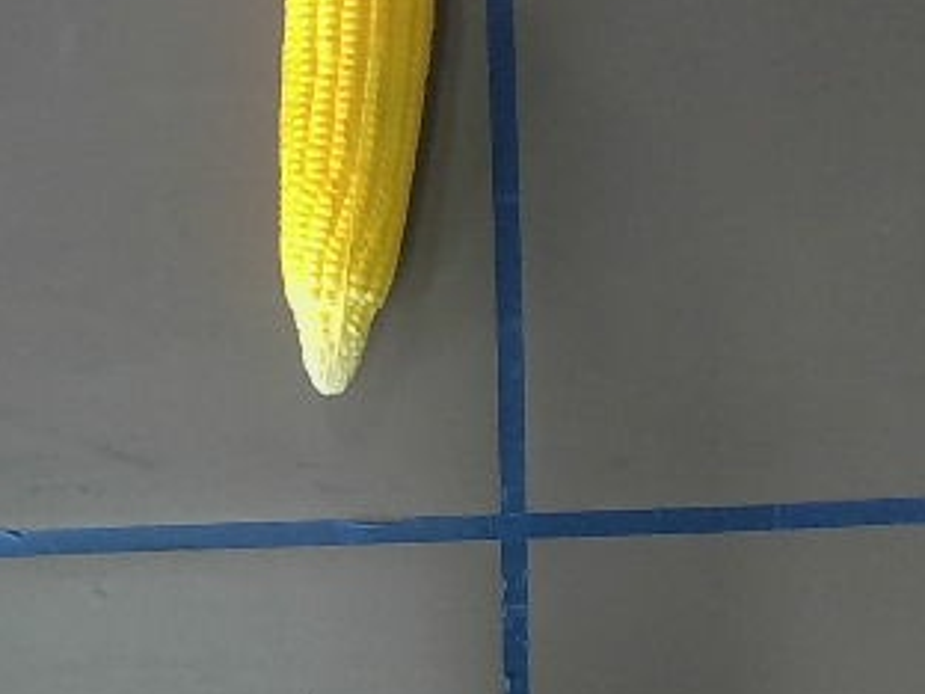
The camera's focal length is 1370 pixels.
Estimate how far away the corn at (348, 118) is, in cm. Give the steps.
Actual size ≈ 4.9 cm
Edges: (280, 113), (422, 125)
Size in the image = √((422 − 280)² + (125 − 113)²) = 143 px
Distance from the camera = focal length × actual size ÷ size in the image = 1370 × 4.9 ÷ 143 = 46.9 cm
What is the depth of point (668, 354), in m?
0.508
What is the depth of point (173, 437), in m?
0.516
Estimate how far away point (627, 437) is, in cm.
51.1
